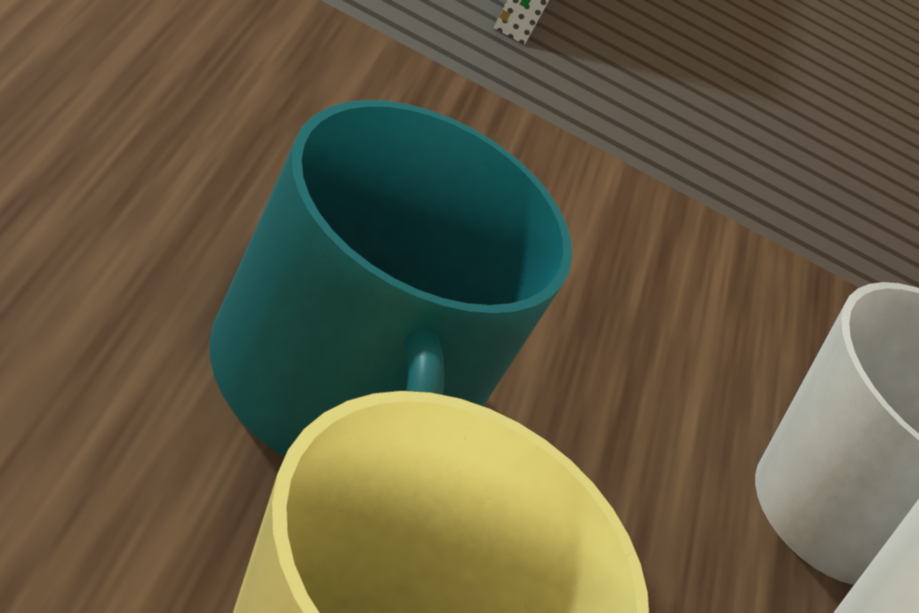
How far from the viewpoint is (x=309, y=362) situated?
41.4 cm

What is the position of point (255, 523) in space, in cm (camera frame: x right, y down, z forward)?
(-5.9, 6.3, 41.5)

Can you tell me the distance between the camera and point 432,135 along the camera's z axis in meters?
0.46

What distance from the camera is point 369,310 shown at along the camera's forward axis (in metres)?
0.40

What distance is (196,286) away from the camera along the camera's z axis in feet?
1.55

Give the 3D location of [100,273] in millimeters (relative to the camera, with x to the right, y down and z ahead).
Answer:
(-115, -10, 459)

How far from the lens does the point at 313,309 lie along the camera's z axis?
15.91 inches

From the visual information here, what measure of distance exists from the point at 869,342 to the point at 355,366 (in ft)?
0.69

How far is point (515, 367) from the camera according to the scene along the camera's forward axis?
51.1 cm

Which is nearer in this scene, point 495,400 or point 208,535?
point 208,535

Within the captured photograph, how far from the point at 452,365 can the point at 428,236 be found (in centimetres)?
8.3

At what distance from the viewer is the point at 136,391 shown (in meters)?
0.43

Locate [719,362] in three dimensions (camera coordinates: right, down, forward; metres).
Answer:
(0.102, 0.022, 0.564)

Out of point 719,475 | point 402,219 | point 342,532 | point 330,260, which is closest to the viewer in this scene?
point 342,532

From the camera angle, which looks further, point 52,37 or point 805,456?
point 52,37

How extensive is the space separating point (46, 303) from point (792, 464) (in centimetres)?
25.4

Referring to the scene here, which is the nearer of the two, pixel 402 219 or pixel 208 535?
pixel 208 535

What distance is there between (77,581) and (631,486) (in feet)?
0.65

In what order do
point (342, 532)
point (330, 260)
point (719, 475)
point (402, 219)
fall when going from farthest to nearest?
point (719, 475) > point (402, 219) > point (330, 260) > point (342, 532)

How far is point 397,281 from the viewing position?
39.0 centimetres

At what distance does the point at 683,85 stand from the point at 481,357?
7.081 ft

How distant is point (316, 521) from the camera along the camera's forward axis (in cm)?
33.7

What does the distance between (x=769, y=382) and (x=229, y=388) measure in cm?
23.2
